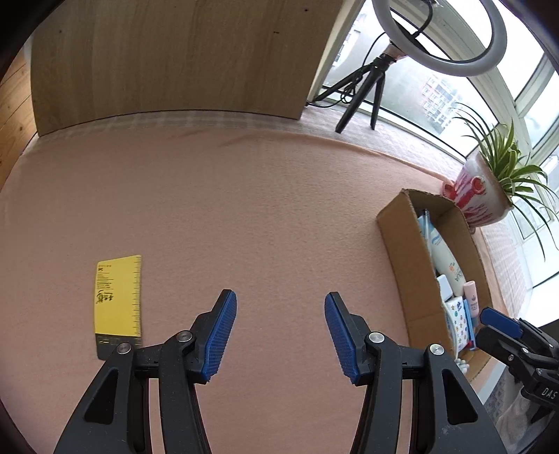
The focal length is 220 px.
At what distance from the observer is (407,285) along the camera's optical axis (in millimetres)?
218

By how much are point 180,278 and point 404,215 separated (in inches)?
9.80

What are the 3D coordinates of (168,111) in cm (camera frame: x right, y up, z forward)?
(-18.5, 20.9, 27.3)

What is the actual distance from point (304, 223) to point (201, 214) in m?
0.112

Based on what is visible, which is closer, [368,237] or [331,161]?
[368,237]

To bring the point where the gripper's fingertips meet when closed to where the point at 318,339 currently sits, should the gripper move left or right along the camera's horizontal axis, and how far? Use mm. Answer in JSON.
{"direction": "right", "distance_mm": 36}

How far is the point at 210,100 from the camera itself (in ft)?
0.925

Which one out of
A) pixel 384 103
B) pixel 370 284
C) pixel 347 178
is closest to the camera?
pixel 370 284

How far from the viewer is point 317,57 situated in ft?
0.826

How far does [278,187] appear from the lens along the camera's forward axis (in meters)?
0.253

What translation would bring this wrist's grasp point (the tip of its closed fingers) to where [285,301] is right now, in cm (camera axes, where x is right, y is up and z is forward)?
(0.5, -2.3, 6.2)

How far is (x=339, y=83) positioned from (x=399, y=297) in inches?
16.13

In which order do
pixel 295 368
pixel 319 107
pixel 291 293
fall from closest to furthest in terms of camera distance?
1. pixel 295 368
2. pixel 291 293
3. pixel 319 107

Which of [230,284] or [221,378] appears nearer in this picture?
[221,378]

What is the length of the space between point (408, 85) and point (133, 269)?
721mm

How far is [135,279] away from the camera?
0.158 metres

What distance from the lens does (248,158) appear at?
261 millimetres

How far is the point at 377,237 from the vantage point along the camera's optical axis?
0.868 ft

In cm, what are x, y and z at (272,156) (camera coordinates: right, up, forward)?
(-1.2, 11.0, 27.5)

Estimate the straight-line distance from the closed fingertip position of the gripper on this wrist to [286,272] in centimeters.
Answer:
7.5

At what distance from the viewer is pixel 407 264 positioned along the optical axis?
22.0 centimetres

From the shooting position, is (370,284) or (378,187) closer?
(370,284)

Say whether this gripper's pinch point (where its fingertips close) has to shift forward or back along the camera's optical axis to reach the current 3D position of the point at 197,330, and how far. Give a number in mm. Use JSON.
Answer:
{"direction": "back", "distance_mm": 50}

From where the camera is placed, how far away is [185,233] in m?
0.194

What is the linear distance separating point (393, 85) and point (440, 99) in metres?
0.206

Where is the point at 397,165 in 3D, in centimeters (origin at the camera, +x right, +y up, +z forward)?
(24.0, 15.0, 37.9)

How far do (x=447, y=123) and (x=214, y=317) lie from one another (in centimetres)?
89.3
